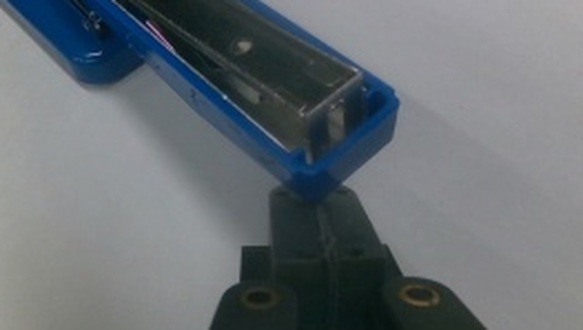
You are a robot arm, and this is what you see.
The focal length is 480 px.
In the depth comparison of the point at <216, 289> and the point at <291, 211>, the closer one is the point at <291, 211>.
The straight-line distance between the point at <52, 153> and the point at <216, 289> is 0.063 m.
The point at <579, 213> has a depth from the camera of 0.128 m.
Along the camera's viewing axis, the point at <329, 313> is 0.077 m out.
